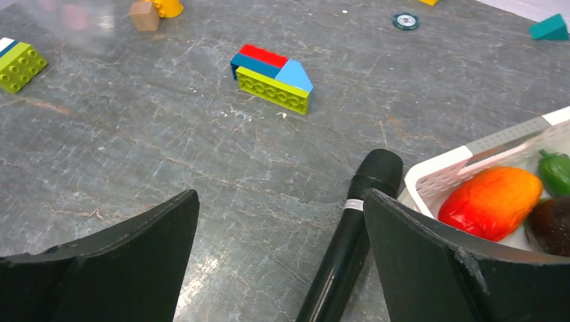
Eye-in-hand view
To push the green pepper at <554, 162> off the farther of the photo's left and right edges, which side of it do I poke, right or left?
Right.
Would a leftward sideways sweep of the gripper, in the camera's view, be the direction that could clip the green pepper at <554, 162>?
No.
